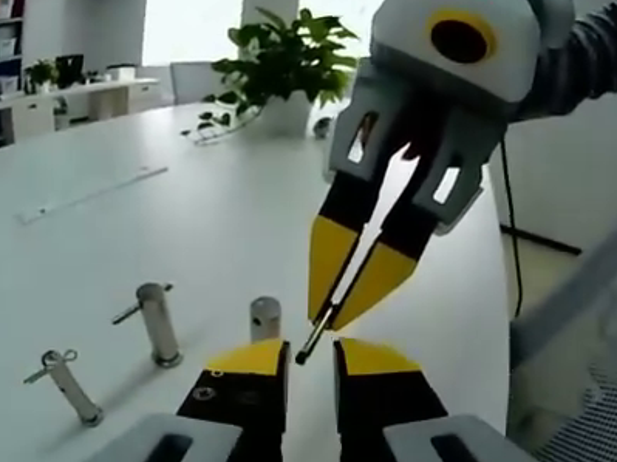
How far does the camera sit from pixel (532, 294), in centimeters?
153.6 centimetres
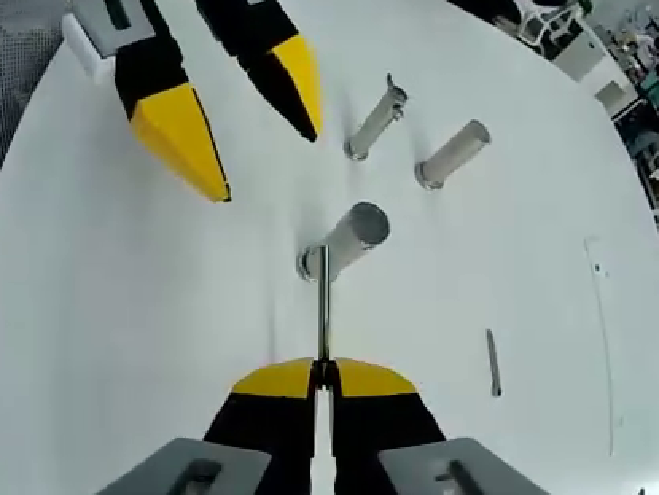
How far does the camera sit from pixel (214, 393), in centimeters?
14.9 centimetres
